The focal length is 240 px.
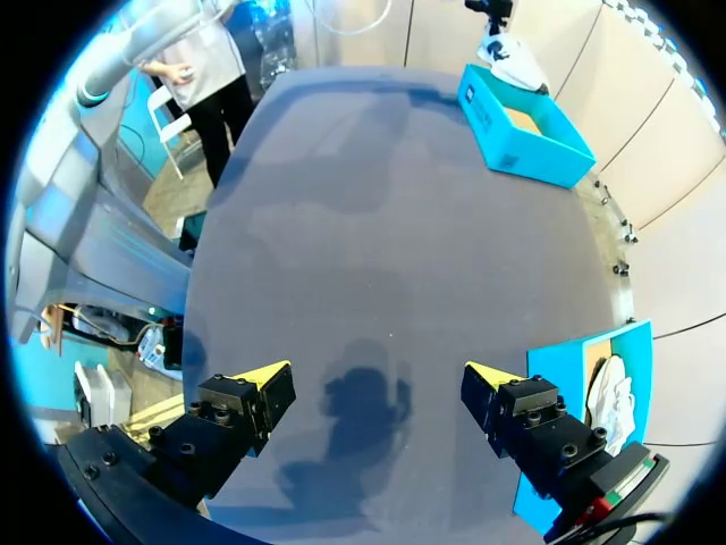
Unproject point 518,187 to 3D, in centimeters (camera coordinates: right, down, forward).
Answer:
(33.5, -21.9, 47.2)

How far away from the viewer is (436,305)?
0.379 metres

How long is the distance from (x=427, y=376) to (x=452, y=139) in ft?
1.771

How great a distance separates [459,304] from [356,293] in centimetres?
17.1

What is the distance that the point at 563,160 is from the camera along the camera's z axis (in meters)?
0.397

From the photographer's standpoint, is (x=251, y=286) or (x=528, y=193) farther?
(x=528, y=193)

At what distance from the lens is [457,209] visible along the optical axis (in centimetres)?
43.9

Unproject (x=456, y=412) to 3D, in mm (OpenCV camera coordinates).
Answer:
(125, 214, 327)

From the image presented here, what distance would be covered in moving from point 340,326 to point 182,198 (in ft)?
6.276

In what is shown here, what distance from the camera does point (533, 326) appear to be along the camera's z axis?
14.70 inches

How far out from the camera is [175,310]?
636 millimetres

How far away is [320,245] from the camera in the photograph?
1.322ft

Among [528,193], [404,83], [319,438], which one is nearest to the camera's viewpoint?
[319,438]

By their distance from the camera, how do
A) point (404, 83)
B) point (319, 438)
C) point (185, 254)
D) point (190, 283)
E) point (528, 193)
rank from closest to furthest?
point (319, 438) < point (190, 283) < point (528, 193) < point (404, 83) < point (185, 254)

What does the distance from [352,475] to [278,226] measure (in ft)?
1.495

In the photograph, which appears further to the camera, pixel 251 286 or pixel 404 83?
pixel 404 83

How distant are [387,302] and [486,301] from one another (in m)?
0.172

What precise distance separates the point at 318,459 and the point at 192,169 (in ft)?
7.329

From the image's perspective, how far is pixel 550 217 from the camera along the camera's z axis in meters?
0.453

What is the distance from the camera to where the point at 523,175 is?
0.479 metres

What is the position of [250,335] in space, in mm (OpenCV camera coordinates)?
(-215, 93, 350)

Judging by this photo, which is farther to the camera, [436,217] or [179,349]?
[179,349]

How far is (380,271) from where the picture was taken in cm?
39.3
